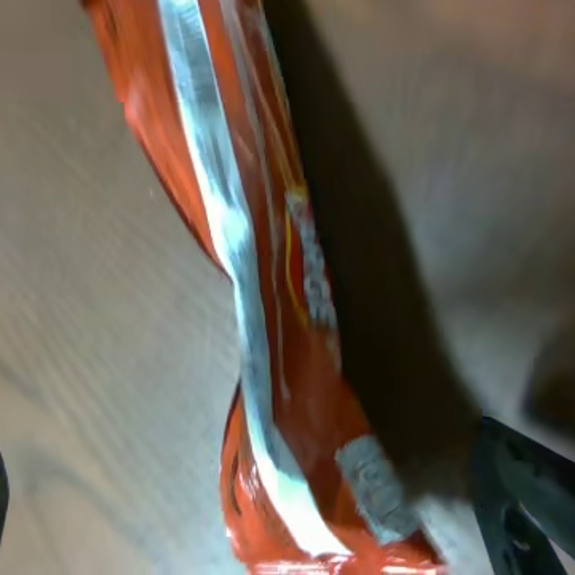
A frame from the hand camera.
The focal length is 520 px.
The fingertips will meet the orange snack packet after a gripper-frame move of 2 cm to the right, 1 cm down and 0 cm back.
